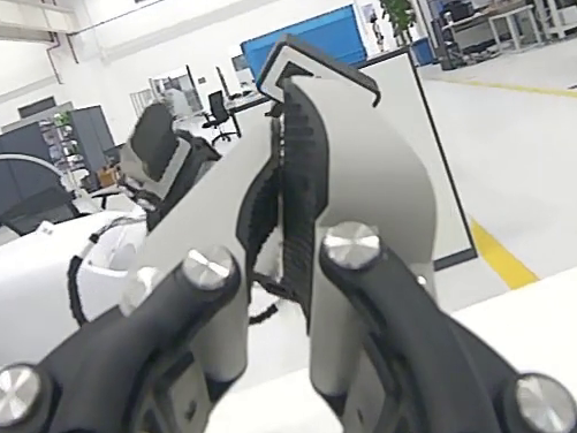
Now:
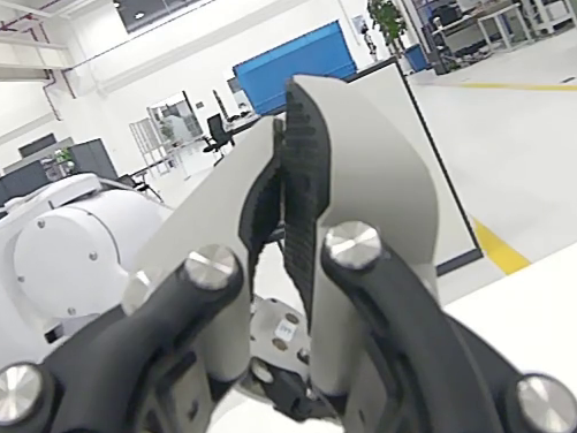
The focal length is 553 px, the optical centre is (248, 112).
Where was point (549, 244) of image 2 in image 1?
[545, 249]
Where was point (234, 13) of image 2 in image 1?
out of view
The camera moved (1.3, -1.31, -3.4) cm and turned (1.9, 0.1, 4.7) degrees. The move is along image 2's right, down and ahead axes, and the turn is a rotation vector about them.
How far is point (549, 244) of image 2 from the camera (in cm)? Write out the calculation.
Match in image 1: (545, 249)
Lens distortion: too large to triangulate
Estimated depth ≈ 207.6 cm
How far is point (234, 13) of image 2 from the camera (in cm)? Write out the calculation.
Match in image 1: out of view, so can't triangulate
Estimated depth ≈ 703.2 cm
